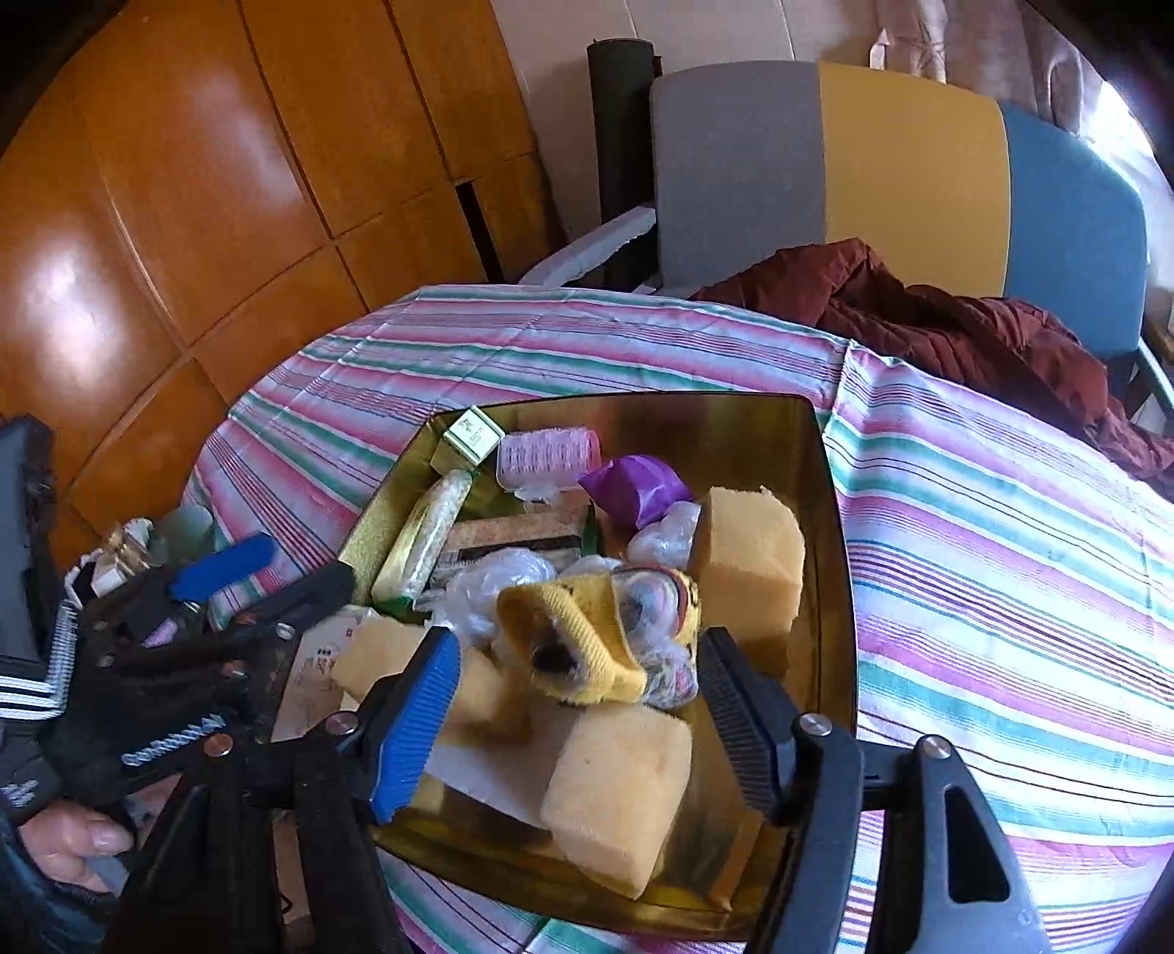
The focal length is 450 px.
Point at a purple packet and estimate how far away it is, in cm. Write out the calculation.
Location: (633, 488)
Edges: (602, 509), (670, 466)
Span in the image = sqrt((670 - 602)^2 + (509 - 466)^2) = 80 px
Actual span: about 4.9 cm
Distance = focal length * actual span / span in the image = 450 * 4.9 / 80 = 27.6 cm
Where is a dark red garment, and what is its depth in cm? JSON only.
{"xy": [870, 312], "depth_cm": 42.2}
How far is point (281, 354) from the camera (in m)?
0.749
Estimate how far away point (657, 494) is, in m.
0.254
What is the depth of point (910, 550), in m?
0.219
